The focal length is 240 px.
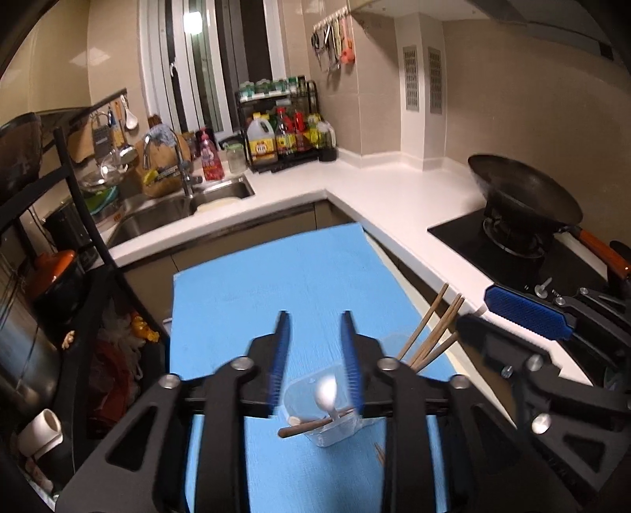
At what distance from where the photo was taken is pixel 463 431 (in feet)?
0.14

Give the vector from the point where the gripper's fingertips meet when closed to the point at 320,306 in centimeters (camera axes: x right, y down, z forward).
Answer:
(1.0, 6.4, 34.9)

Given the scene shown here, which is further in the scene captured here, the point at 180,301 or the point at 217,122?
the point at 217,122

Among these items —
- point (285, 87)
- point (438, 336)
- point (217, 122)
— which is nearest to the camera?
point (438, 336)

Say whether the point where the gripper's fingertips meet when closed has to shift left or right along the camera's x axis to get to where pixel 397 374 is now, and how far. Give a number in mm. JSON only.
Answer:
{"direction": "right", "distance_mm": 27}

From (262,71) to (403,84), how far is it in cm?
76.3

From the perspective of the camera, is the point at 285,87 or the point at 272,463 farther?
the point at 285,87

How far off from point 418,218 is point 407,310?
0.29m

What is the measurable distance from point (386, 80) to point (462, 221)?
2.184ft

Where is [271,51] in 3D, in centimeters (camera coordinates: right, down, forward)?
(-24.6, -112.1, 96.1)

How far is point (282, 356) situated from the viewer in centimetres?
8.9

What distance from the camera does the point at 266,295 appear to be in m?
0.52

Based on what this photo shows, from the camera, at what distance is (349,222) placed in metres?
0.79

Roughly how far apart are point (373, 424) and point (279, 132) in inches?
45.70

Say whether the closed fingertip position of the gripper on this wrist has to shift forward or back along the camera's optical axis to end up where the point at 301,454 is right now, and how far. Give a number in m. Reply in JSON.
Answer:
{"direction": "forward", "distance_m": 0.129}

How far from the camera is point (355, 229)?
0.66 m

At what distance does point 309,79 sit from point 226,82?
0.45 metres

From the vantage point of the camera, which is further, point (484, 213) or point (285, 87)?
point (285, 87)

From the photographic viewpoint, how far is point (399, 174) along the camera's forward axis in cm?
90.3

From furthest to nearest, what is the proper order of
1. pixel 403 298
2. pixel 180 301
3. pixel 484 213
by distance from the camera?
1. pixel 484 213
2. pixel 180 301
3. pixel 403 298

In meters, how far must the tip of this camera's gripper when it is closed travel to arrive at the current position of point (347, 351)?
0.04

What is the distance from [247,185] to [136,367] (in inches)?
35.11

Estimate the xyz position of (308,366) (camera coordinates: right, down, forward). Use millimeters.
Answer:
(-12, 183, 379)

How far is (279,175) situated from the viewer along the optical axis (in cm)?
101.9

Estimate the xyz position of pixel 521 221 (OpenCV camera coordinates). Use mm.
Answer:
(447, -77, 382)

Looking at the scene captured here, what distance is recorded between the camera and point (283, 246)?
0.64 m

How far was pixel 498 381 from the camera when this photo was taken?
11.48 inches
